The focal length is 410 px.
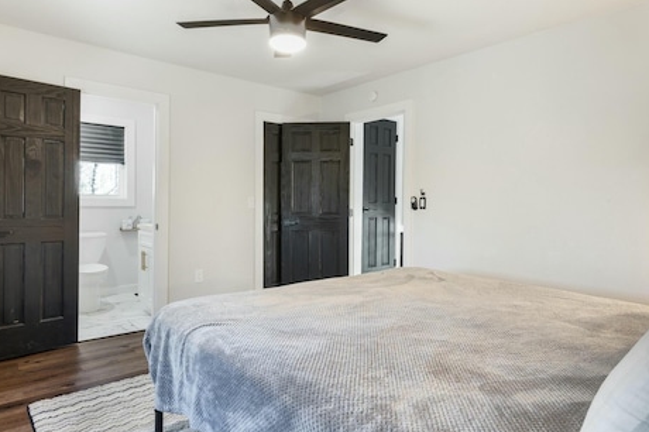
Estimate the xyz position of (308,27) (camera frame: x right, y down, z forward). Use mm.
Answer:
(-90, -1069, 2293)

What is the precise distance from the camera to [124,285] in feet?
18.0

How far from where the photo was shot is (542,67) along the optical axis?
303cm

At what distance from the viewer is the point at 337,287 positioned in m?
2.41

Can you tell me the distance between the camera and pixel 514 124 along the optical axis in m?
3.22

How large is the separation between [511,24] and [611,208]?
147 cm

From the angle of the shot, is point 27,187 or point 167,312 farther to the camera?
point 27,187

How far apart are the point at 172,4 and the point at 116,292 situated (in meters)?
3.96

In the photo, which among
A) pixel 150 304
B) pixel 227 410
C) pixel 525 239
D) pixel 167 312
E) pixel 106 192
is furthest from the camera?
pixel 106 192

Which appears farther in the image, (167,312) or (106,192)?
(106,192)

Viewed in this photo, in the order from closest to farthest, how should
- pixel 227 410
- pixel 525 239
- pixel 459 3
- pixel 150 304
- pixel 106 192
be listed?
pixel 227 410 < pixel 459 3 < pixel 525 239 < pixel 150 304 < pixel 106 192

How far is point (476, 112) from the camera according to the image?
3.47 meters

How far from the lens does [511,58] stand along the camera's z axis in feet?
10.5

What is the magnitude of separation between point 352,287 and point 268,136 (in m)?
2.76

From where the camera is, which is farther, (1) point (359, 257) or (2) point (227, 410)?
(1) point (359, 257)

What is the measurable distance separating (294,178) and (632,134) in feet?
10.3

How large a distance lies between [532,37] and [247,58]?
2.43 m

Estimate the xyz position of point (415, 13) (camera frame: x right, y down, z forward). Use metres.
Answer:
(0.63, -1.40, 2.77)

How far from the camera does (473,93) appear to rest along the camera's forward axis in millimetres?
3489

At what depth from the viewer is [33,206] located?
128 inches

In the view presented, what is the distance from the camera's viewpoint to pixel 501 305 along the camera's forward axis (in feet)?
6.58

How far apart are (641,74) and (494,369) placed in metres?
2.40

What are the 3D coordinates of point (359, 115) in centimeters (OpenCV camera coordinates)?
(39, -114, 458)
